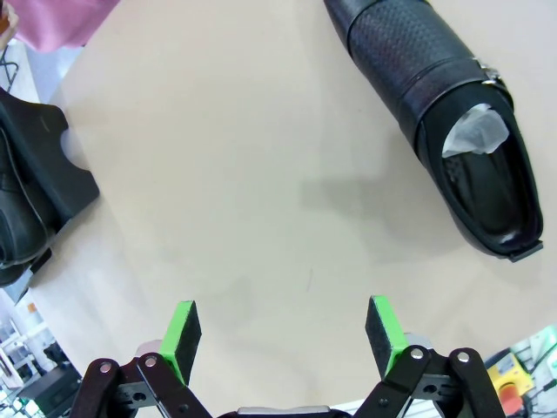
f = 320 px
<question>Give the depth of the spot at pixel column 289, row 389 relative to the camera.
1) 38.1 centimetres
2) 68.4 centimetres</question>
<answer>1) 38.1 centimetres</answer>
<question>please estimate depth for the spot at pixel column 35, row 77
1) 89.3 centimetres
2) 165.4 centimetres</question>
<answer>2) 165.4 centimetres</answer>
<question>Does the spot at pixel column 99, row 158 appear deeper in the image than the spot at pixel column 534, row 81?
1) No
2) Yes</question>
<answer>2) Yes</answer>
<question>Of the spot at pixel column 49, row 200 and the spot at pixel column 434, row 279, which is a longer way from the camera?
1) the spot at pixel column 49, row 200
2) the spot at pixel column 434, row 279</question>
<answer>1) the spot at pixel column 49, row 200</answer>
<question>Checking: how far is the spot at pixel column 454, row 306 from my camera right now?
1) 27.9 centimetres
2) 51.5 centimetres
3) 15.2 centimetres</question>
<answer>1) 27.9 centimetres</answer>
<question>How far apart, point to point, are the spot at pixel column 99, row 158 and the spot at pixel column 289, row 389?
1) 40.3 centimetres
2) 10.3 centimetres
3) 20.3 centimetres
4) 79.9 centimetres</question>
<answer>1) 40.3 centimetres</answer>
